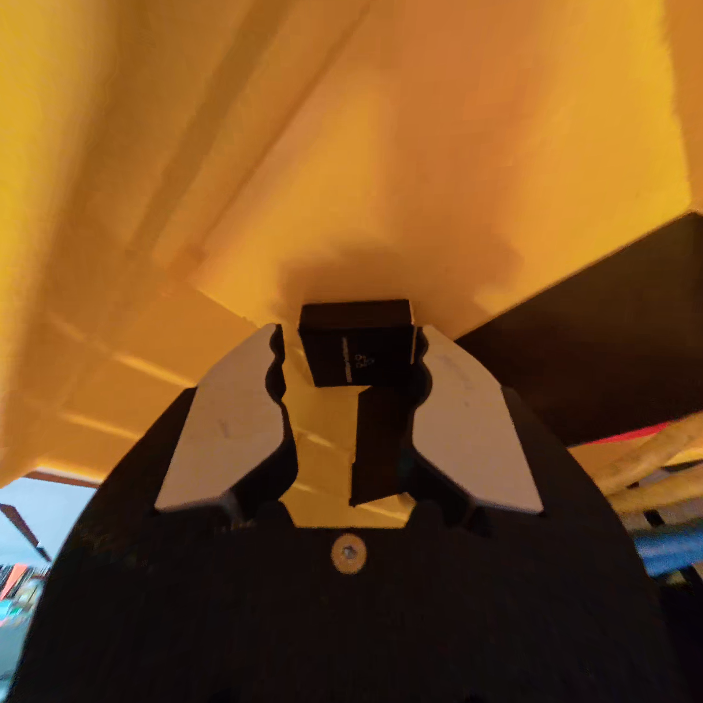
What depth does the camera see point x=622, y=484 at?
roughly 123 mm

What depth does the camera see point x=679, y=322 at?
roughly 103 mm

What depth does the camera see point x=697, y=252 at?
roughly 110 mm

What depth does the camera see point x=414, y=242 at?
roughly 136 mm

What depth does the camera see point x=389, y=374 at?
roughly 168 mm

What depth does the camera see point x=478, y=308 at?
roughly 163 mm

